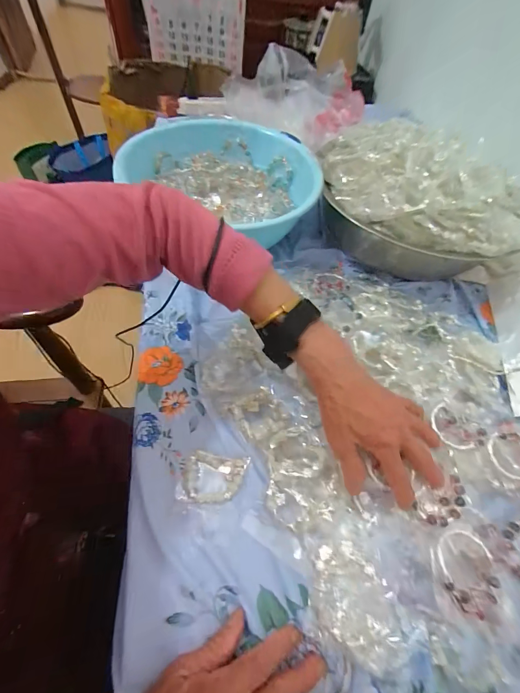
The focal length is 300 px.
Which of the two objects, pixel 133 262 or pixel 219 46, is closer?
pixel 133 262

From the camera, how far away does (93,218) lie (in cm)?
20.8

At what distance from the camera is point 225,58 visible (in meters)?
1.173

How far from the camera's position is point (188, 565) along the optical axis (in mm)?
274

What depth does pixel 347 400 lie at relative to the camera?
27.1 cm

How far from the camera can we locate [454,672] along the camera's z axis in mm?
257

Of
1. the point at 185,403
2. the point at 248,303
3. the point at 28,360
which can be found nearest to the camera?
the point at 248,303

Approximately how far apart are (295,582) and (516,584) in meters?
0.226

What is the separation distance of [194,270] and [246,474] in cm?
21.6

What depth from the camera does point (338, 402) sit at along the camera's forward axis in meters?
0.270

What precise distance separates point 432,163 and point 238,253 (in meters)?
0.364

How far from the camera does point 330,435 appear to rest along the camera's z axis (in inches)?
10.60

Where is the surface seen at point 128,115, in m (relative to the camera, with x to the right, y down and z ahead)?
(-0.417, -0.730, 0.941)

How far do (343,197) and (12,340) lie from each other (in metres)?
0.672

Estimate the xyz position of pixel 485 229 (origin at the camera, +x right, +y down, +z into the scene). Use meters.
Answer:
(0.302, -0.156, 0.399)

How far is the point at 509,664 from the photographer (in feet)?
0.857

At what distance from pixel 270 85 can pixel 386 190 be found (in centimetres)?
51.4

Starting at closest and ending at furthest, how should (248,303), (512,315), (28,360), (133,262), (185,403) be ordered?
(133,262) → (248,303) → (185,403) → (512,315) → (28,360)

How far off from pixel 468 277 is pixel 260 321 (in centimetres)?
45.3

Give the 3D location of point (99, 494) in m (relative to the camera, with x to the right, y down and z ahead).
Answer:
(-0.250, 0.231, 0.464)

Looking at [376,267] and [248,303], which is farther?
[376,267]

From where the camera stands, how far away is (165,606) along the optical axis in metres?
0.258

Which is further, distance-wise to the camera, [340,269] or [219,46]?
[219,46]
